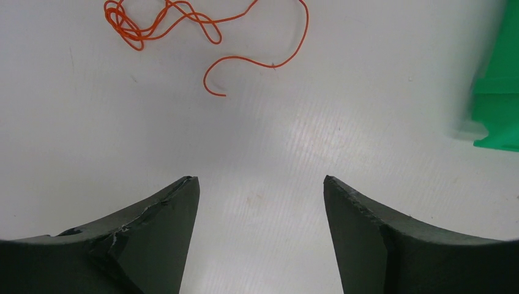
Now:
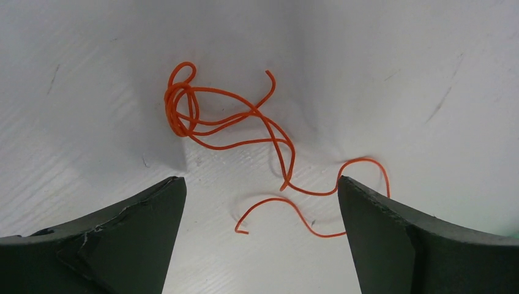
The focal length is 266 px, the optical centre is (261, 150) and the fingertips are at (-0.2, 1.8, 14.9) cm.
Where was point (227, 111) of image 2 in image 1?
[154, 13]
